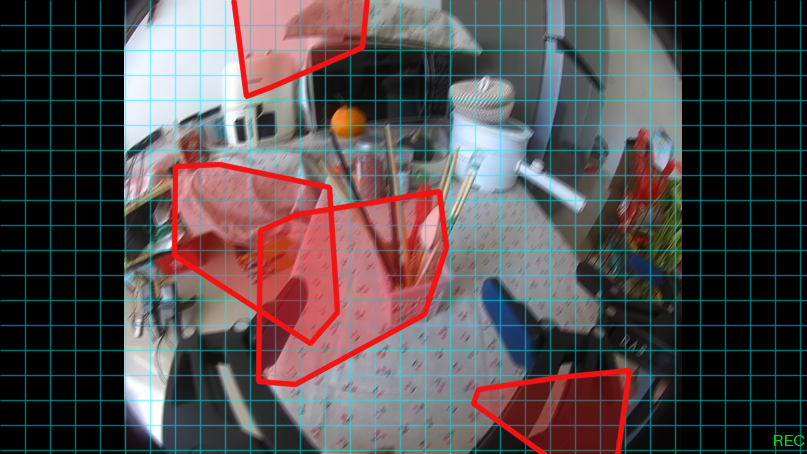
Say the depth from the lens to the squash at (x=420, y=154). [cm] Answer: Approximately 50 cm
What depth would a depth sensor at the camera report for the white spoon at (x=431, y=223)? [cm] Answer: Approximately 23 cm
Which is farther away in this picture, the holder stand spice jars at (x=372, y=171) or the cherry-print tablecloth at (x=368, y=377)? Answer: The holder stand spice jars
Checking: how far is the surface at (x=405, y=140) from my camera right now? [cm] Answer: Approximately 52 cm
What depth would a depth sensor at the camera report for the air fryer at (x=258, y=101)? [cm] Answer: Approximately 43 cm
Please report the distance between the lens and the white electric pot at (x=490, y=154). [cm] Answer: Approximately 46 cm
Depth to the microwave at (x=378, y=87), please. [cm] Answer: Approximately 53 cm
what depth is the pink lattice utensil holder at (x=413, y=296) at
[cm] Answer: Approximately 22 cm
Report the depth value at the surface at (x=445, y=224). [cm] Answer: Approximately 23 cm
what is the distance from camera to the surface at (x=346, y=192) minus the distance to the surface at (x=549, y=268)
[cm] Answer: Approximately -12 cm
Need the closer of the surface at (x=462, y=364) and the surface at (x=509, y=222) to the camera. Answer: The surface at (x=462, y=364)
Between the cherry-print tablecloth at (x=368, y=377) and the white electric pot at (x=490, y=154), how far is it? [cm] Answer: Approximately 50 cm
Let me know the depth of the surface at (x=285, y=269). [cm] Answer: Approximately 69 cm
